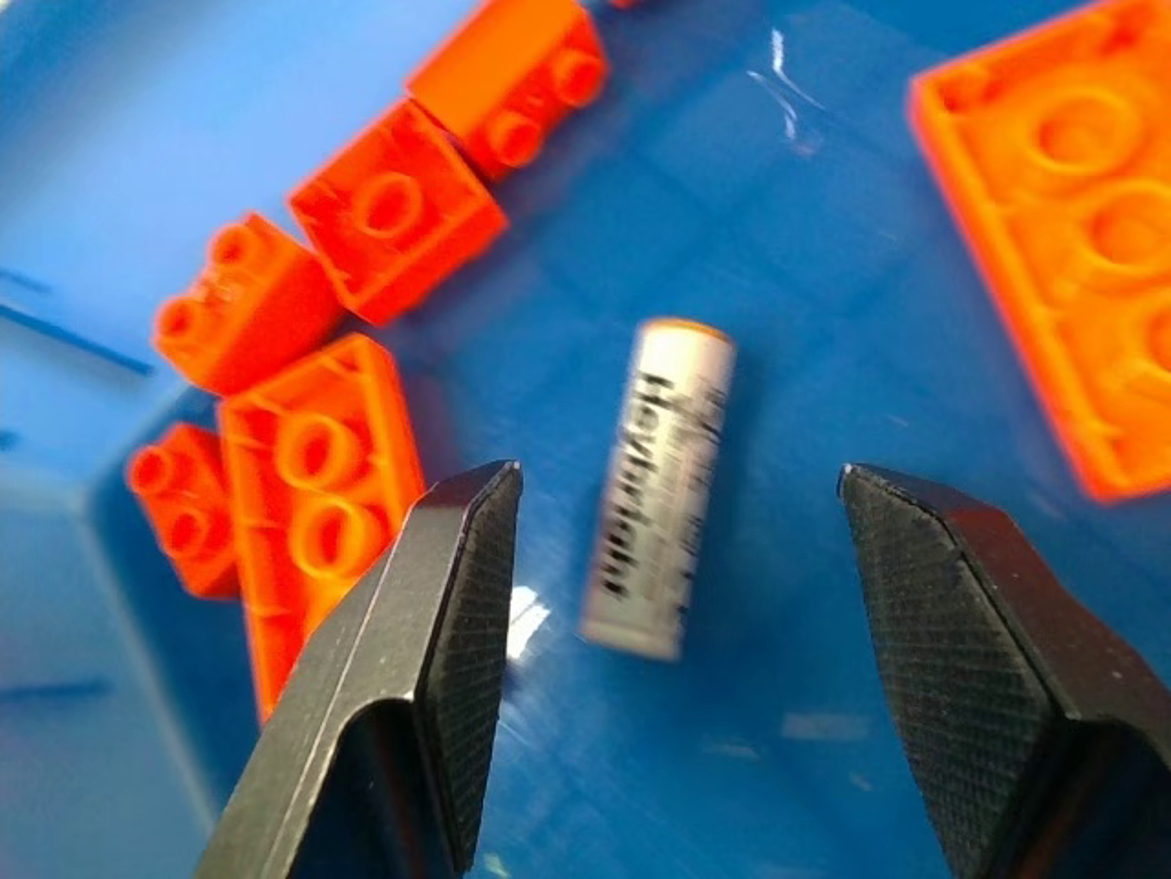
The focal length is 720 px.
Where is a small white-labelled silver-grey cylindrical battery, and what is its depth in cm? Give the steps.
Location: (657, 484)
Edges: (627, 650), (690, 321)
Size in pixels = sqrt((690 - 627)^2 + (650 - 321)^2) = 335 px
Actual size: about 5.2 cm
Distance = focal length * actual size / size in pixels = 720 * 5.2 / 335 = 11.2 cm
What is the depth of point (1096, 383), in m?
0.097
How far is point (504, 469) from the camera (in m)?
0.098
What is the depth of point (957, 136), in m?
0.109
